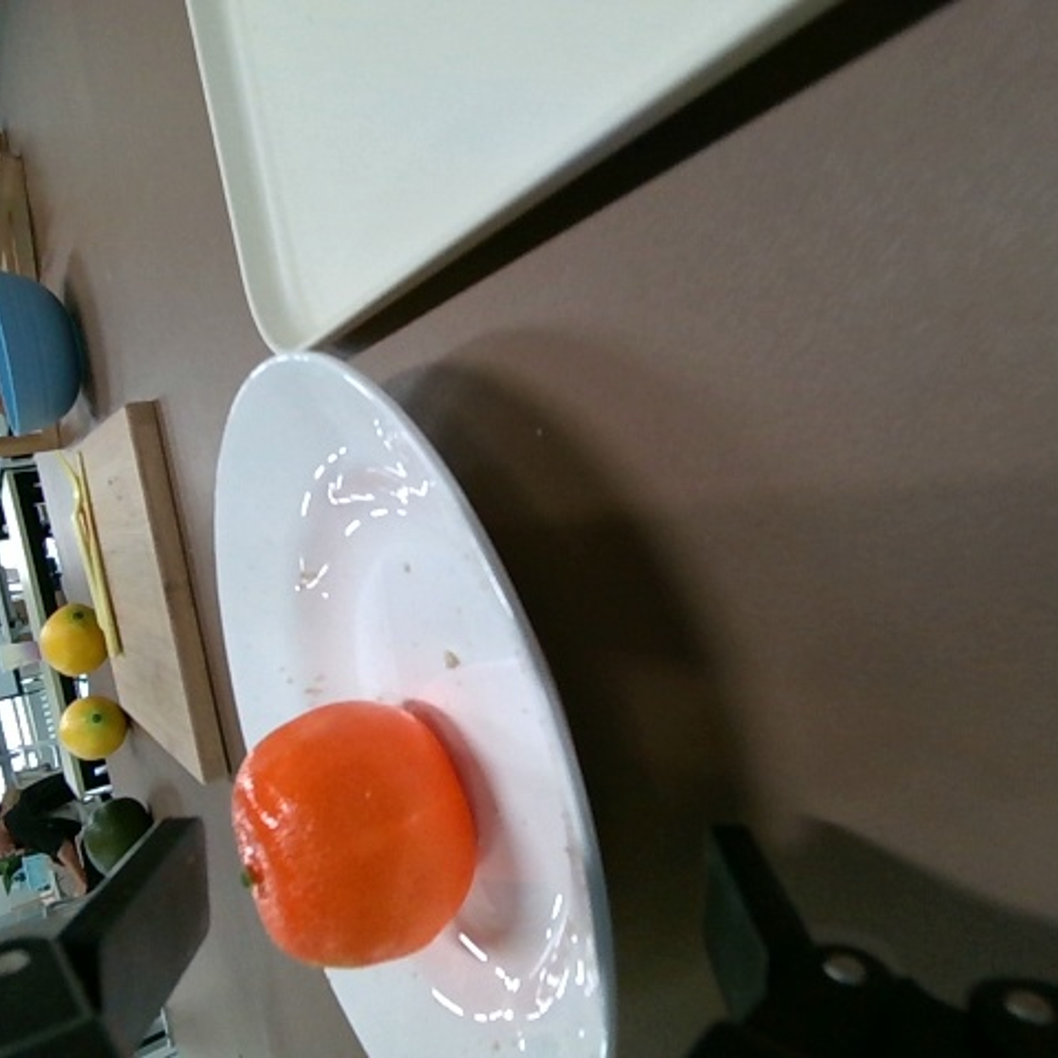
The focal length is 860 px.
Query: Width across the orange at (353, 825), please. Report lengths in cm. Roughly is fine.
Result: 6
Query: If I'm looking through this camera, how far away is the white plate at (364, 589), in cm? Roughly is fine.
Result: 27
